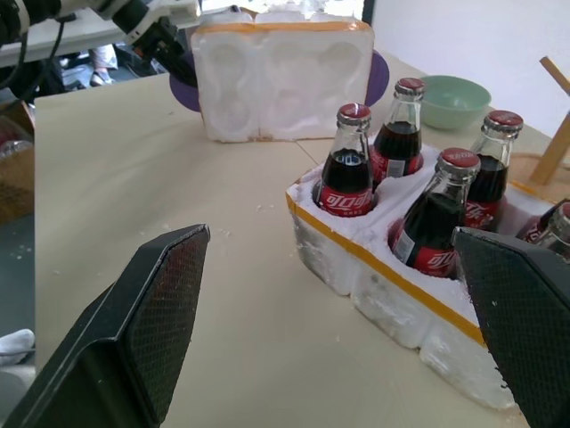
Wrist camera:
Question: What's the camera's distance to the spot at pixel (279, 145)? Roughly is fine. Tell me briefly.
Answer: It's roughly 59 cm from the lens.

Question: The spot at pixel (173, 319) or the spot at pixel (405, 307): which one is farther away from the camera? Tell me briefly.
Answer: It's the spot at pixel (405, 307).

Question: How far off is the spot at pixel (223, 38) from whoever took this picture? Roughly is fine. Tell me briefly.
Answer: It's roughly 45 cm from the lens.

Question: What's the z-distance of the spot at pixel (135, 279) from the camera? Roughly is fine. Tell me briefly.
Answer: 7 cm, roughly.

